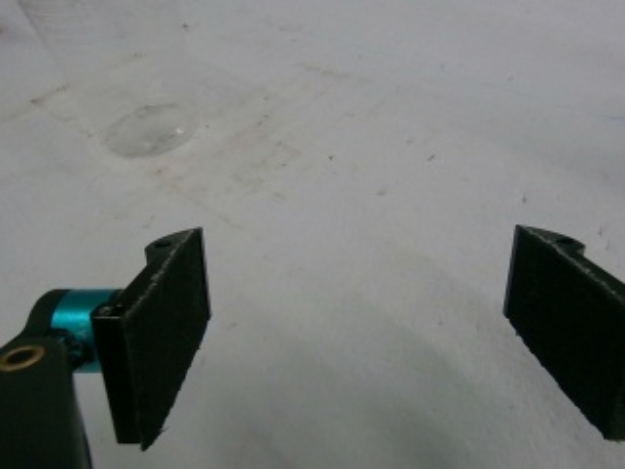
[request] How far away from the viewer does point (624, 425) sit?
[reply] That's 0.069 meters.
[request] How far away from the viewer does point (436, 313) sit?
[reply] That's 0.134 meters.
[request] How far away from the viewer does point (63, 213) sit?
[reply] That's 0.175 meters.
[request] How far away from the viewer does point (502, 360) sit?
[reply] That's 0.122 meters.
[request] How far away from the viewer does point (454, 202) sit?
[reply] That's 0.168 meters.
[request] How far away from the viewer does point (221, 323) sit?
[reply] That's 0.136 meters.
